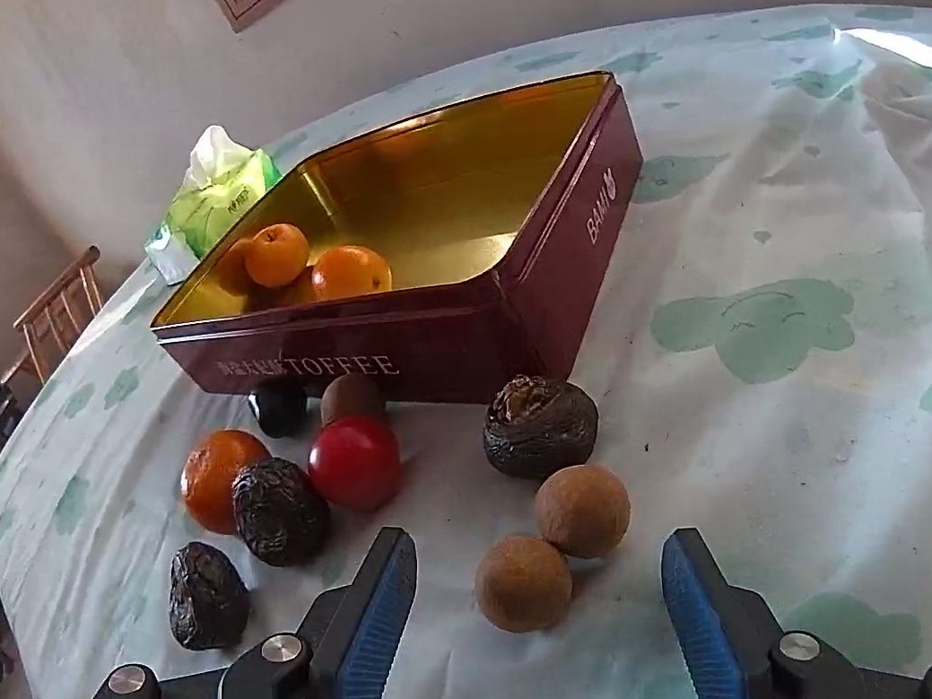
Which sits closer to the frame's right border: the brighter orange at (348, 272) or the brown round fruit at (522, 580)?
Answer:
the brown round fruit
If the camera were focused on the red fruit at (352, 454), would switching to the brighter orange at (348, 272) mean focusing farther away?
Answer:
yes
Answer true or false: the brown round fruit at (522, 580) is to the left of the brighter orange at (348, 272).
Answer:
false
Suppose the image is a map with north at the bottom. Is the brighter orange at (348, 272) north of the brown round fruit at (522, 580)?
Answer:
no
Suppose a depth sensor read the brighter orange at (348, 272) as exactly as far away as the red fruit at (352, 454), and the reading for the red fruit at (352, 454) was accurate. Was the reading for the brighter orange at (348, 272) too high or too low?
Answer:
too low
